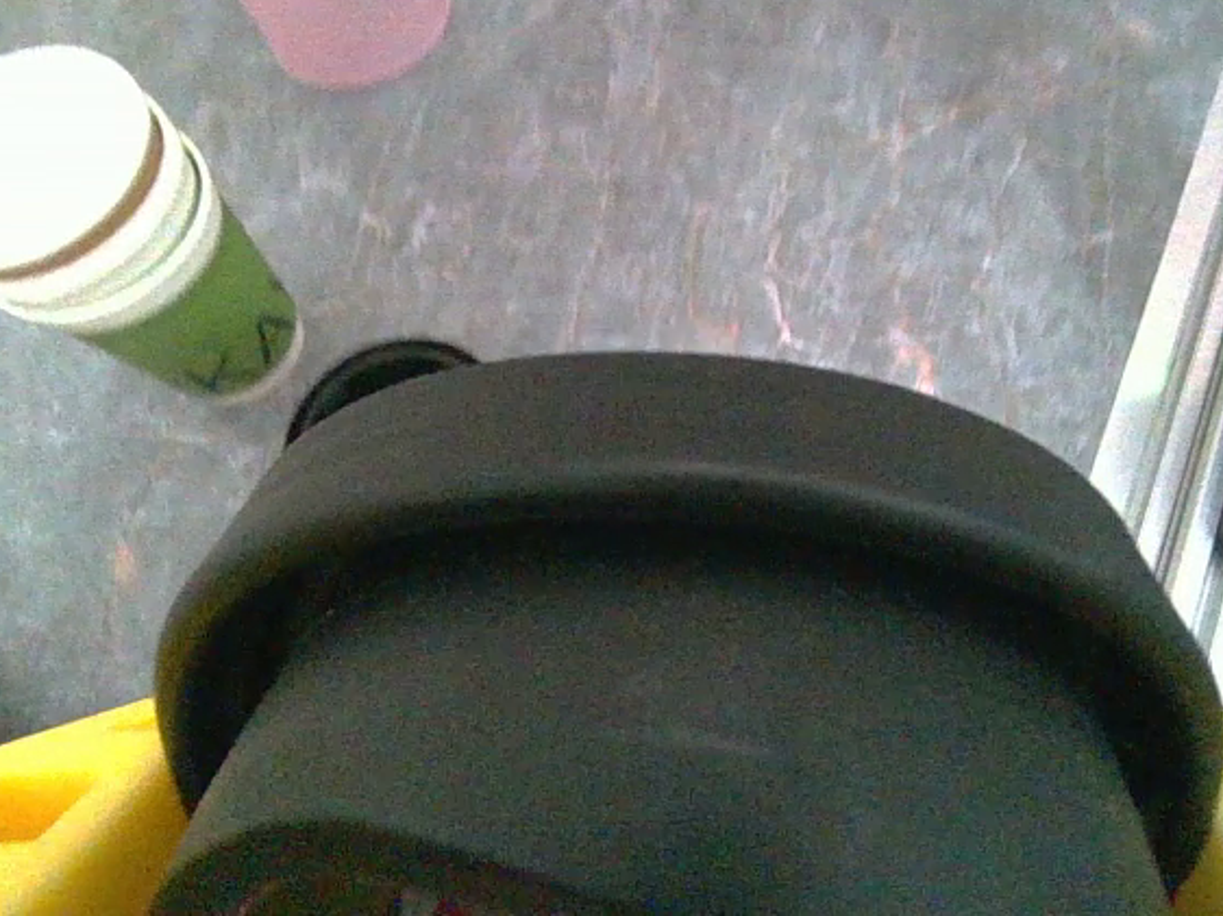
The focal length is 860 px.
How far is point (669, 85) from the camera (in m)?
0.456
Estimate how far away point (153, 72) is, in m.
0.490
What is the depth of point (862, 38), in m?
0.459
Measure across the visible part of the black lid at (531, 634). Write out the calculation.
Actual size ≈ 7.4 cm
Edge pixels: (164, 634), (1191, 634)
Size in the image = 1191 - 164 = 1027 px
